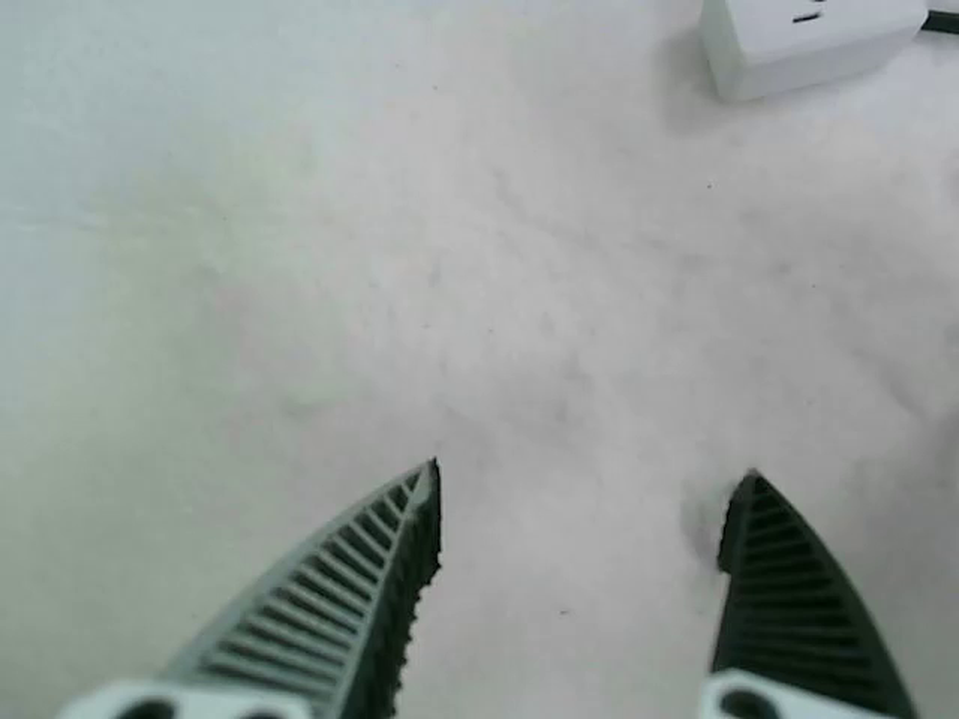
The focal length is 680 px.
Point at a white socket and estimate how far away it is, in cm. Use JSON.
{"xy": [811, 39], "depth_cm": 16.9}
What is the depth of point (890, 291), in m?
0.174
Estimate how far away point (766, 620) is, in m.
0.091
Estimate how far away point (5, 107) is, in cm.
22.4
